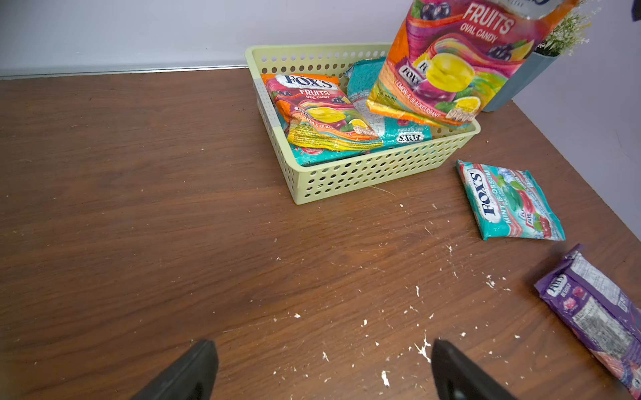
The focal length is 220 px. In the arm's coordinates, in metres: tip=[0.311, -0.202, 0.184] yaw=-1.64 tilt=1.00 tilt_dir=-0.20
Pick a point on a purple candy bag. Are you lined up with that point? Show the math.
Purple candy bag: at (564, 293)
Where the gripper would land if lowered vertically: (288, 347)
Error right in the picture ≈ 0.379 m
Error up in the picture ≈ 0.062 m
Picture right, in the arm's axes = (cos(yaw), sin(yaw)) = (cos(-1.64), sin(-1.64)) = (-0.069, -0.998)
Picture up, in the arm's axes = (-sin(yaw), cos(yaw)) = (0.998, -0.069)
Move = error right × picture right + error up × picture up = 0.379 × (-0.069, -0.998) + 0.062 × (0.998, -0.069) = (0.036, -0.383) m
New position = tip + move = (0.311, -0.202) + (0.036, -0.383) = (0.347, -0.585) m
Distance to move = √(0.036² + (-0.383)²) = 0.385 m
Lined up (within 0.02 m)? 0.385 ≥ 0.02, so no
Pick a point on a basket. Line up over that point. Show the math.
Basket: at (314, 182)
Where the gripper would land if lowered vertically: (288, 347)
Error right in the picture ≈ 0.016 m
Error up in the picture ≈ 0.166 m
Picture right, in the arm's axes = (cos(yaw), sin(yaw)) = (cos(-1.64), sin(-1.64)) = (-0.069, -0.998)
Picture up, in the arm's axes = (-sin(yaw), cos(yaw)) = (0.998, -0.069)
Move = error right × picture right + error up × picture up = 0.016 × (-0.069, -0.998) + 0.166 × (0.998, -0.069) = (0.165, -0.027) m
New position = tip + move = (0.311, -0.202) + (0.165, -0.027) = (0.476, -0.229) m
Distance to move = √(0.165² + (-0.027)²) = 0.167 m
Lined up before moving (within 0.02 m)? 0.167 ≥ 0.02, so no
